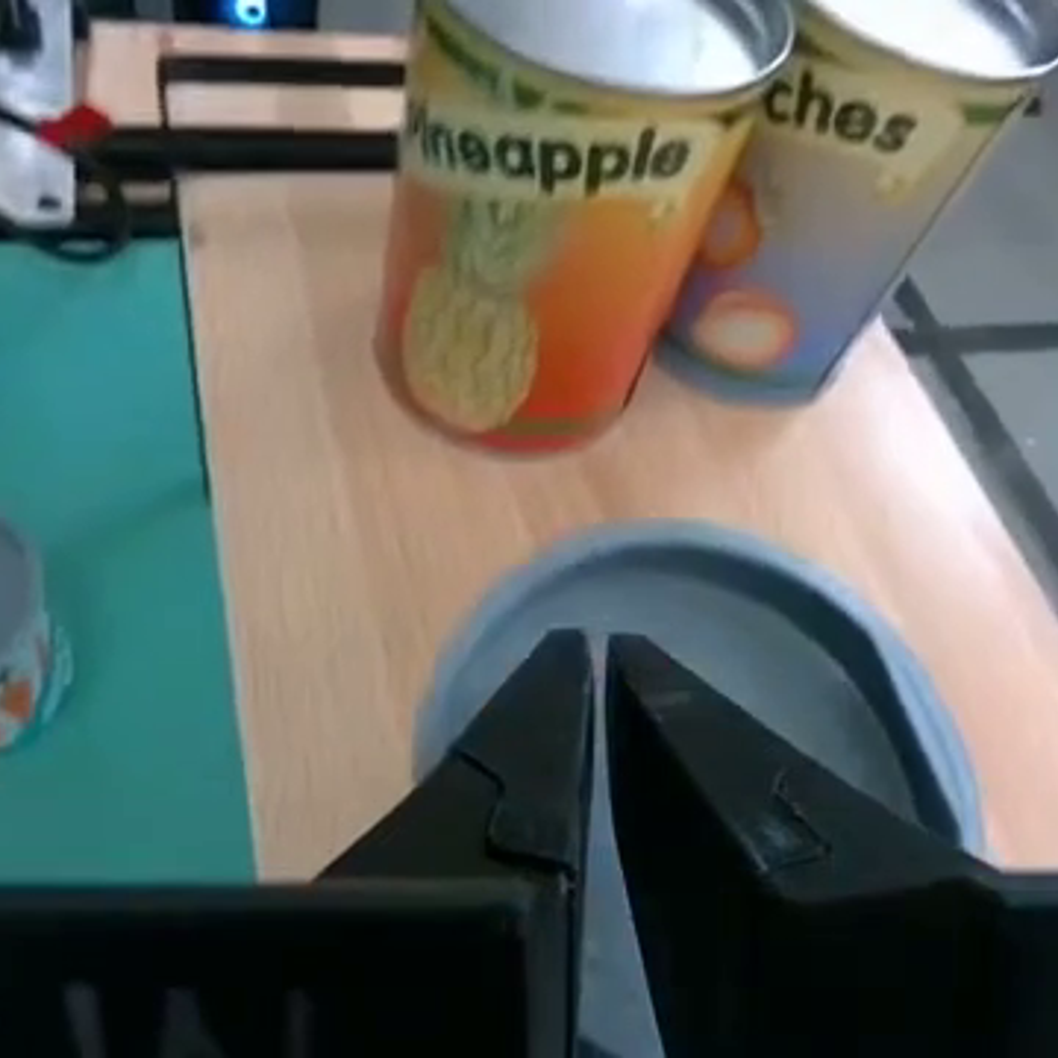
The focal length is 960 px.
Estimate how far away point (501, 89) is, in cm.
15.6
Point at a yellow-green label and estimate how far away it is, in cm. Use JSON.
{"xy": [486, 151], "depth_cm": 16.5}
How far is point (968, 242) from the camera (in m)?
1.993
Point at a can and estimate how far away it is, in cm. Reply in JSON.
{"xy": [577, 98], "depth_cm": 15.3}
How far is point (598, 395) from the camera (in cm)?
21.9
